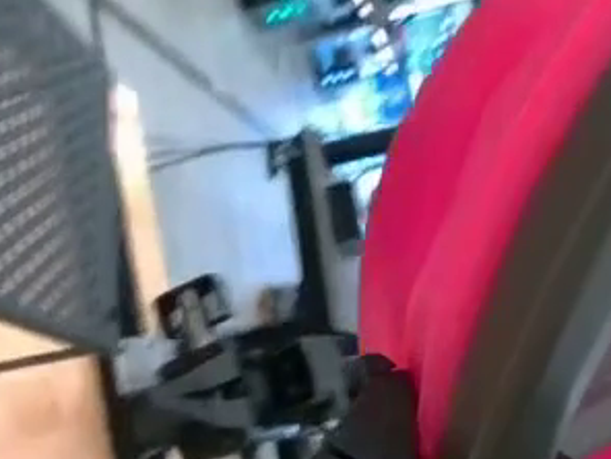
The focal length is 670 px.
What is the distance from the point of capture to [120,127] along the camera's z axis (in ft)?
2.687

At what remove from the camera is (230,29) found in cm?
453.0

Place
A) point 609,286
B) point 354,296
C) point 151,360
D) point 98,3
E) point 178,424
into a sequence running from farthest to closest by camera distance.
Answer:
point 98,3 → point 354,296 → point 151,360 → point 178,424 → point 609,286

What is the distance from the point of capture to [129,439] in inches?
25.74

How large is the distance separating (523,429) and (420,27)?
536.3cm

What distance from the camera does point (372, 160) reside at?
4.026ft

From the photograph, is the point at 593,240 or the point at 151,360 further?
the point at 151,360

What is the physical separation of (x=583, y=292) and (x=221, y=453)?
418 mm

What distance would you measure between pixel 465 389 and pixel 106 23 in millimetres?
3028

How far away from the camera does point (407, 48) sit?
5178 mm

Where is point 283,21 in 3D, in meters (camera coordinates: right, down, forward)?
(-0.147, -1.523, 5.052)

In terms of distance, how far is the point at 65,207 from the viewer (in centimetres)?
41.1

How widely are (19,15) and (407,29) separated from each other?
5.010 meters

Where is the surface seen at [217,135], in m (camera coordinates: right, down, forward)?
(-0.476, -0.514, 3.789)

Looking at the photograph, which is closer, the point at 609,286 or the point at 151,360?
the point at 609,286

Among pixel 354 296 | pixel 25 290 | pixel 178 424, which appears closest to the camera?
pixel 25 290

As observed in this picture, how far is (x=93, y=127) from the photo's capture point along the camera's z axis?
1.535 feet

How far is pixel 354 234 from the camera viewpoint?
1.191 metres

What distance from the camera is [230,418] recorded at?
0.438 metres

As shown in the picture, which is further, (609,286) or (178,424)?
(178,424)

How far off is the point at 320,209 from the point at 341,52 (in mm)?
4270

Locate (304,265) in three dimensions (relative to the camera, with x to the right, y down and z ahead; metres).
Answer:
(0.001, 0.063, 1.154)

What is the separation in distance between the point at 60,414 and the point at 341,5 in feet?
15.797
